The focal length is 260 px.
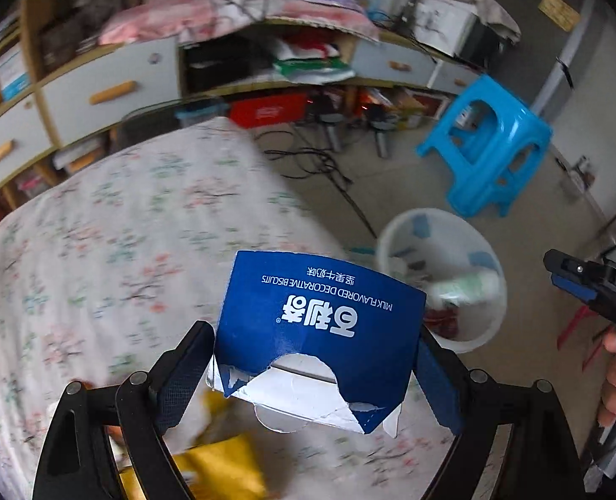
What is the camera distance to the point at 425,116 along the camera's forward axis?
3.742ft

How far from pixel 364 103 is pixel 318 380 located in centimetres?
99.4

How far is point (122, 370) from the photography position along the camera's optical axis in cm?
14.7

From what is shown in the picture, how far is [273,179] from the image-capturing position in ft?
0.890

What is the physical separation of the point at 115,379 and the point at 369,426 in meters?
0.188

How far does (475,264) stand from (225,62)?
72.8cm

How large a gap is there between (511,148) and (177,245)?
35.88 inches

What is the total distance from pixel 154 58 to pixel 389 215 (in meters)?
0.760

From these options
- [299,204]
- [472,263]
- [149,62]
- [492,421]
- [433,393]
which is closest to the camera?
[492,421]

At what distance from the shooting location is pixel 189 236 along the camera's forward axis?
0.716 ft

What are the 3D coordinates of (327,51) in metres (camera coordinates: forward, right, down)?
(0.668, 0.062, -0.656)

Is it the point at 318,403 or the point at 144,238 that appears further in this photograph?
the point at 144,238

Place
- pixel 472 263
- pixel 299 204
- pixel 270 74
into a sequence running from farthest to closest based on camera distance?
pixel 270 74 → pixel 472 263 → pixel 299 204

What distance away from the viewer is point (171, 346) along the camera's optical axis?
16.8 centimetres

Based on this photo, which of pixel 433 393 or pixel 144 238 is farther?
pixel 144 238

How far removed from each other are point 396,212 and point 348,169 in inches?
8.35

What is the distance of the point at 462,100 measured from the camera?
70.6 cm

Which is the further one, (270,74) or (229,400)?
(270,74)

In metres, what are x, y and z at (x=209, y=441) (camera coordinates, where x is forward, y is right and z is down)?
(0.137, -0.070, 0.136)

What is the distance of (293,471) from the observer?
13.5 cm

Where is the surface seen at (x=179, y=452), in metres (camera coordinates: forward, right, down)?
(0.126, -0.093, 0.145)

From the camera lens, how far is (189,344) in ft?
0.266

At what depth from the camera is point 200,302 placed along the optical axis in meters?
0.191
